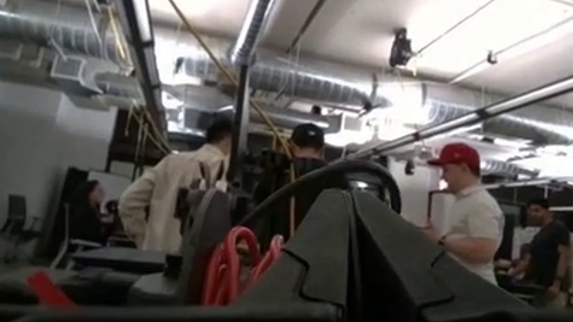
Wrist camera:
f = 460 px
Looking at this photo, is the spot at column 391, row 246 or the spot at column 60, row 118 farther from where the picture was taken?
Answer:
The spot at column 60, row 118
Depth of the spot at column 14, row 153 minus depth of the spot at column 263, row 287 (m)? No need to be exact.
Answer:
Approximately 5.3 metres
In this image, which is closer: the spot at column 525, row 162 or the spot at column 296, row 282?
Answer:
The spot at column 296, row 282
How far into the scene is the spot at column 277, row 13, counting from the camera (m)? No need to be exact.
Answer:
Approximately 4.2 metres
